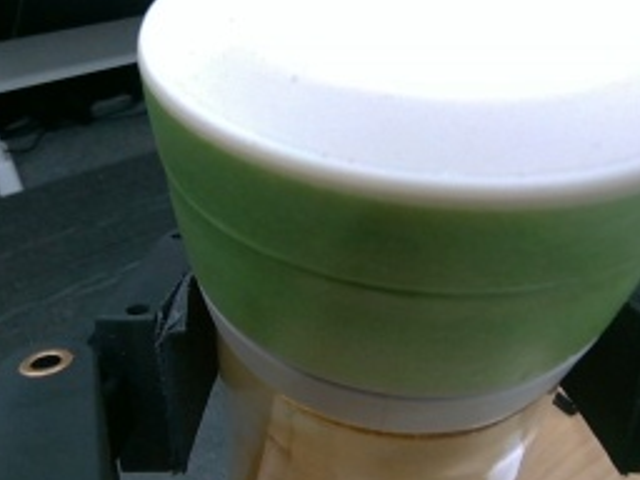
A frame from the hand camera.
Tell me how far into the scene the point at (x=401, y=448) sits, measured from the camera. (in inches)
2.9 inches

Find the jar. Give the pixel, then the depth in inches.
(x=431, y=206), 1.9 inches

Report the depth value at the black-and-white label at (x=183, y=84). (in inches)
can't see any black-and-white label

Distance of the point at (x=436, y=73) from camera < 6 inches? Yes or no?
yes

